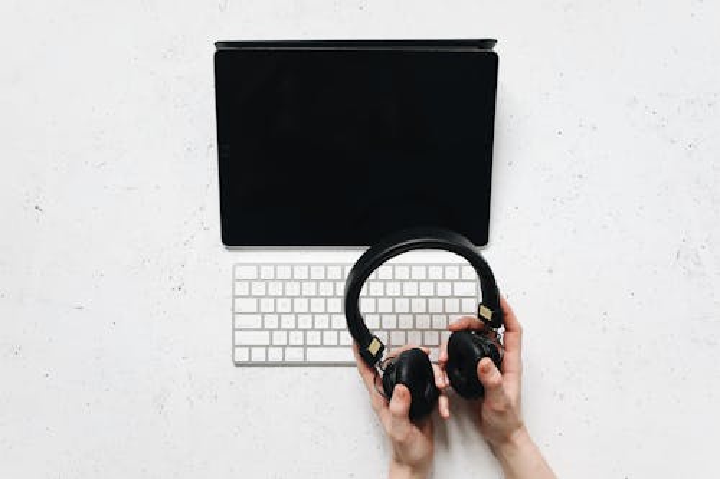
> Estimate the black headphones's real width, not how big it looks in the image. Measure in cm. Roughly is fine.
15 cm.
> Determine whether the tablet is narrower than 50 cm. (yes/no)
Yes.
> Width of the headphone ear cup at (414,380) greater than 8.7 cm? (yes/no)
No.
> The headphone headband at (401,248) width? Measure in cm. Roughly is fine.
13 cm.
